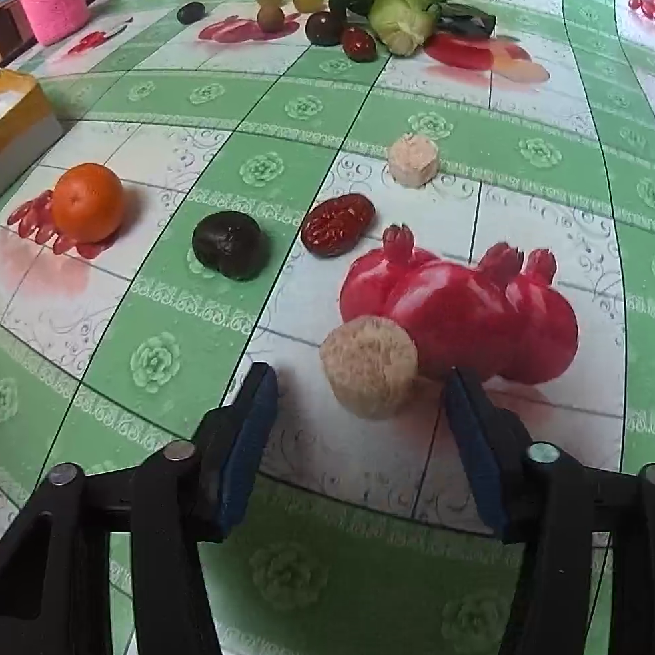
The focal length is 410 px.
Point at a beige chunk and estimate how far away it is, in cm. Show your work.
Location: (367, 367)
Opposite edges: (350, 321), (396, 413)
Span in the image = √((396 - 350)² + (413 - 321)²) = 103 px
Actual span ≈ 3.1 cm
Depth = focal length · actual span / span in the image = 410 · 3.1 / 103 = 12.3 cm
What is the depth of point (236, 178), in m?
0.18
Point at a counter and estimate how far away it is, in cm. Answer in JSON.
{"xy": [292, 568], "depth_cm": 9.4}
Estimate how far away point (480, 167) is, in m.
0.18
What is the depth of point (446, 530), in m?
0.10
